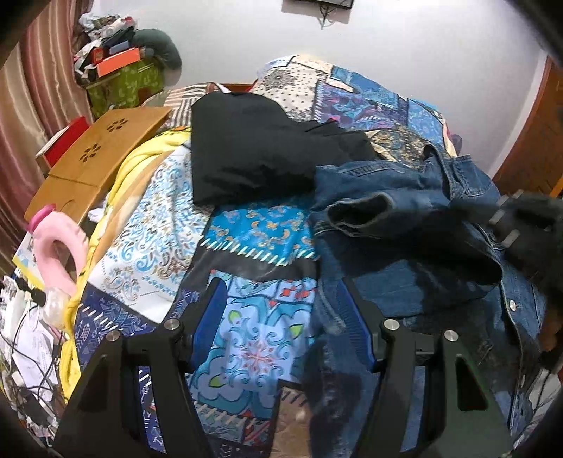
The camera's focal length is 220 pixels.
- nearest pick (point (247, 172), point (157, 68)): Point (247, 172)
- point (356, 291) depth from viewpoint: 9.7 centimetres
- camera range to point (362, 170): 26.4 centimetres
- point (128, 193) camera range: 24.3 centimetres
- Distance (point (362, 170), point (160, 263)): 28.1 centimetres
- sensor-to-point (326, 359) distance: 14.8 centimetres
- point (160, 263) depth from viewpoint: 22.9 centimetres
